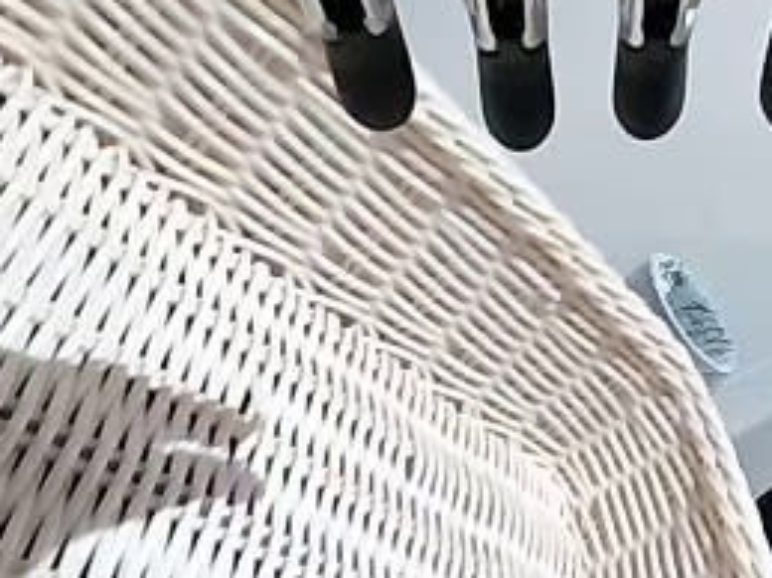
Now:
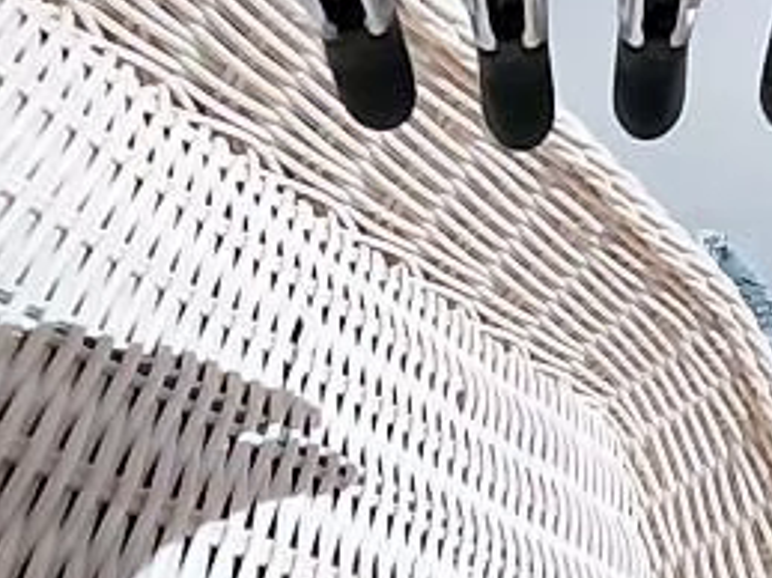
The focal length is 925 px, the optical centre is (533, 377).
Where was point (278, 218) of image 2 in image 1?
[233, 281]
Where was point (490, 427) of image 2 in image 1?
[436, 494]
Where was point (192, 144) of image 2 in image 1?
[149, 206]
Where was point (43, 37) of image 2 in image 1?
[1, 100]
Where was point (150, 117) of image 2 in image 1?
[107, 180]
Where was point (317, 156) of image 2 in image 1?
[277, 217]
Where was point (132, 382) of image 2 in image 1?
[73, 466]
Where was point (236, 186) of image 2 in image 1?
[193, 248]
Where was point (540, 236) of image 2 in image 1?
[498, 302]
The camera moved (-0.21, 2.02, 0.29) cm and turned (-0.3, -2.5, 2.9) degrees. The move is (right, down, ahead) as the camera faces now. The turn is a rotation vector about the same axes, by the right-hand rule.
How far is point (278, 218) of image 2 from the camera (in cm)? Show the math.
Match in image 1: (233, 281)
Lens distortion: small
With the camera's turn undone = (233, 281) rotated by (0.3, 2.5, -2.9) degrees = (272, 291)
Parallax in y = 291 - 218 = 73 px
Pixels from centre = 291 - 377 = -86 px
Depth = (focal length * move down - pixels from centre * move ahead) / parallax = (925 * 2.02 - (-86) * 0.29) / 73 = (1868.5 - (-24.94)) / 73 = 1893.44 / 73 = 25.9 cm
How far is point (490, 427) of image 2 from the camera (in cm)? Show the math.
Match in image 1: (436, 494)
Lens distortion: small
With the camera's turn undone = (436, 494) rotated by (0.3, 2.5, -2.9) degrees = (483, 492)
Parallax in y = 492 - 427 = 65 px
Pixels from centre = 492 - 377 = 115 px
Depth = (focal length * move down - pixels from centre * move ahead) / parallax = (925 * 2.02 - 115 * 0.29) / 65 = (1868.5 - 33.35) / 65 = 1835.15 / 65 = 28.2 cm
